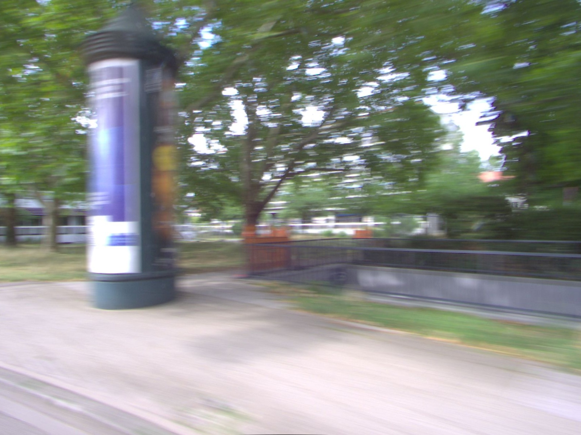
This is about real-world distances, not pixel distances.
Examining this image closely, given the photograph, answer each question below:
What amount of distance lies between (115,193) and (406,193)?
2294 centimetres

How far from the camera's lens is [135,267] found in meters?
5.75

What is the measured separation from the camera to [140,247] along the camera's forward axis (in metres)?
5.81

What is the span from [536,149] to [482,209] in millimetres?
4883

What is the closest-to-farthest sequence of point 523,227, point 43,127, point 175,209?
point 175,209 → point 43,127 → point 523,227

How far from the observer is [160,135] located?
615 cm

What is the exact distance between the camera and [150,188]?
5.91 m

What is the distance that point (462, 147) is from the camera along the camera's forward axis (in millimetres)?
40187

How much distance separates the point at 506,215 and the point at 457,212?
1.28 m

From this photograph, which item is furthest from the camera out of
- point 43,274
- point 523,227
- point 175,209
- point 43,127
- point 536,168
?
point 536,168

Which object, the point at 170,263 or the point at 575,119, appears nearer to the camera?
the point at 170,263

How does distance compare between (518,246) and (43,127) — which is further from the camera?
(518,246)

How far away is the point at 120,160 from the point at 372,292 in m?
8.53

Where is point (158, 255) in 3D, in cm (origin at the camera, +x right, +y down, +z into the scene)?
(-227, 62, 603)

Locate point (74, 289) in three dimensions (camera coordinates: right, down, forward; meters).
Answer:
(-4.68, 1.51, 7.57)

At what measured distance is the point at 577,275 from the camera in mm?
9309

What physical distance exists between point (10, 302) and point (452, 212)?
11339 mm

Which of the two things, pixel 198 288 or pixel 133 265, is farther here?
pixel 198 288

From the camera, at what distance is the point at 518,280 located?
8902mm

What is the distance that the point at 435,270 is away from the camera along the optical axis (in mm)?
10303

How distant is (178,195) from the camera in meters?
6.65

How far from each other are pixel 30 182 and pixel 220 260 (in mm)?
8872

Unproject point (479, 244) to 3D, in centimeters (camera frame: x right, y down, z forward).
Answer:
(582, 81, 1112)
